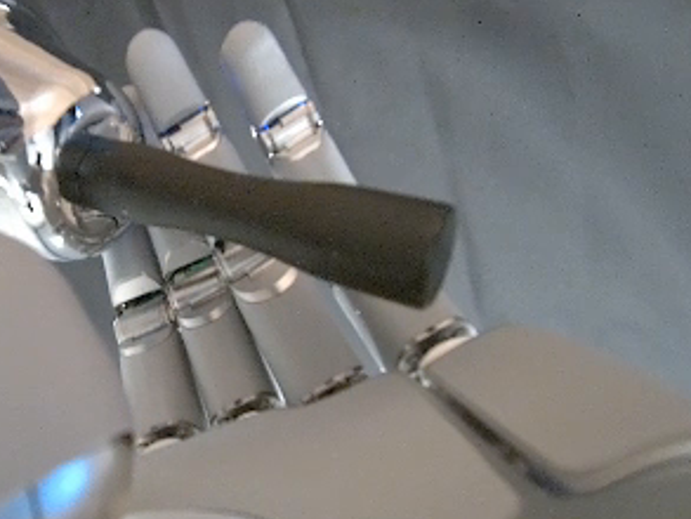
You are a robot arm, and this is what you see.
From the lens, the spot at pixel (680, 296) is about 0.583 m away.
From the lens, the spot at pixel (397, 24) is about 0.468 m away.
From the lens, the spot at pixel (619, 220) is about 0.550 m away.
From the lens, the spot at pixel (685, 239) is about 0.561 m away.
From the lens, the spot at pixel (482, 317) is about 0.579 m away.
